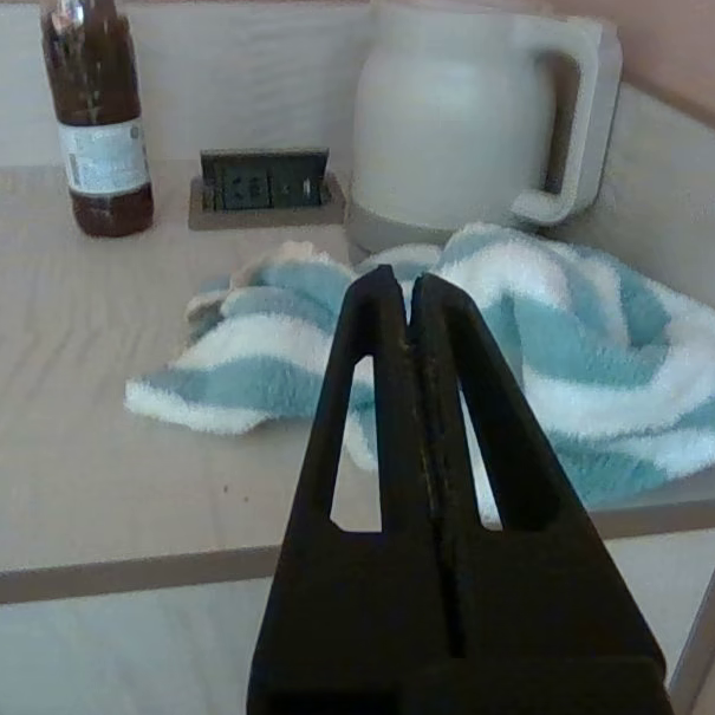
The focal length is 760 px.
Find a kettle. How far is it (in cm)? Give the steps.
Position in the image: (457, 83)
Edges: (355, 117), (608, 137)
Apparent size = √((608 - 355)² + (137 - 117)²) = 254 px
True size ≈ 17.2 cm
Depth = focal length × true size / apparent size = 760 × 17.2 / 254 = 51.5 cm
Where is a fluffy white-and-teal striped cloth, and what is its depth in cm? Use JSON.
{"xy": [615, 346], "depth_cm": 31.5}
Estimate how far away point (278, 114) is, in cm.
76.9
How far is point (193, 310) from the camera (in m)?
0.49
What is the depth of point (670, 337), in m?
0.35
